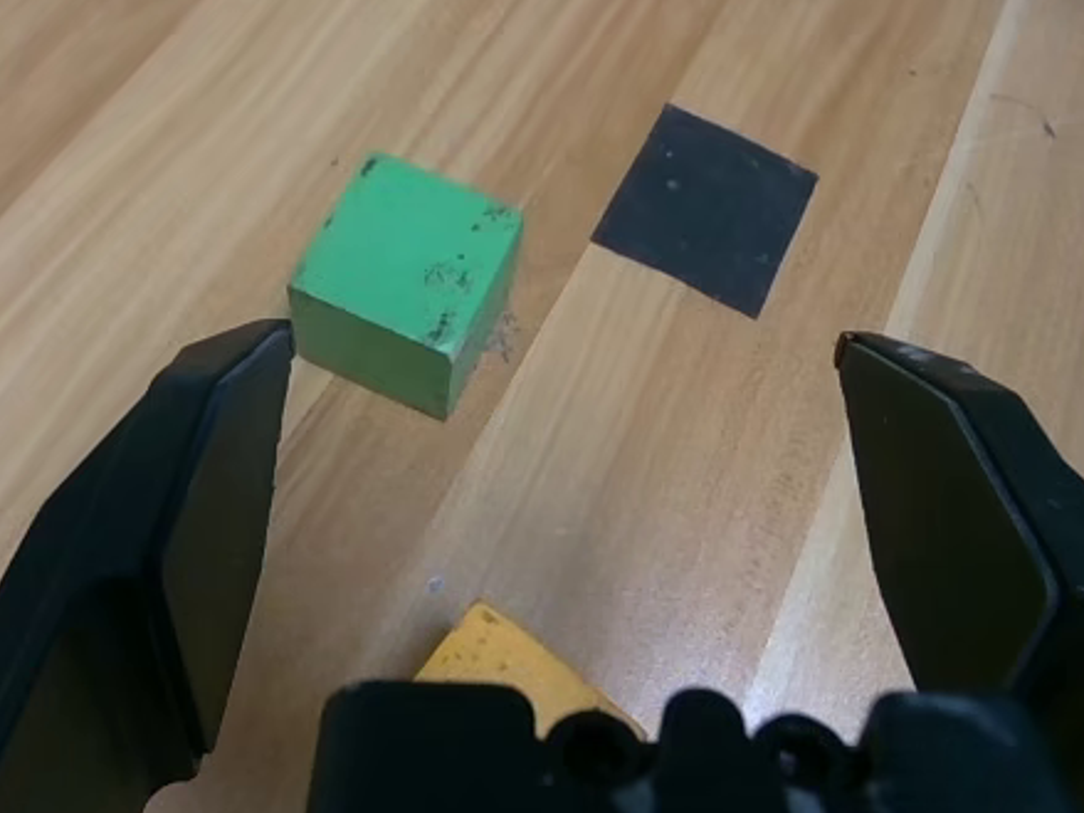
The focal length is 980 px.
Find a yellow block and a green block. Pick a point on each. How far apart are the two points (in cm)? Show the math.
Yellow block: pixel (504, 656), depth ≈ 17.2 cm
Green block: pixel (408, 278), depth ≈ 20.6 cm
Difference in the image plane ≈ 7.1 cm
Depth difference = 20.6 − 17.2 = 3.4 cm
Total distance = √(difference in the image plane² + depth difference²) = √(7.1² + 3.4²) = 7.9 cm
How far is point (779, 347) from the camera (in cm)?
24.7
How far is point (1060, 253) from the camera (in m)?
0.266
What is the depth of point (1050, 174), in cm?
27.8
